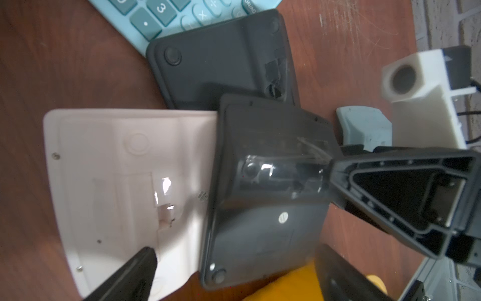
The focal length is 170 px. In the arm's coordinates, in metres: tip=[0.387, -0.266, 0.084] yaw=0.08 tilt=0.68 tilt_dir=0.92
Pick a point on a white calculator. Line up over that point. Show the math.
White calculator: at (116, 182)
Going straight down, the gripper lands at: (201, 215)
Offset right in the image ≈ -0.059 m
Offset up in the image ≈ 0.037 m
Image right, in the arm's axes = (cos(yaw), sin(yaw)) = (cos(0.08), sin(0.08)) = (0.997, 0.080)
Image up, in the arm's axes = (-sin(yaw), cos(yaw)) = (-0.080, 0.997)
Move = offset right × image right + offset up × image up = -0.059 × (0.997, 0.080) + 0.037 × (-0.080, 0.997) = (-0.062, 0.032) m
Target = tip + move = (0.387, -0.266) + (-0.062, 0.032) = (0.325, -0.234) m
Distance to move = √((-0.062)² + 0.032²) = 0.070 m
Lined up already (within 0.02 m)? 0.070 ≥ 0.02, so no
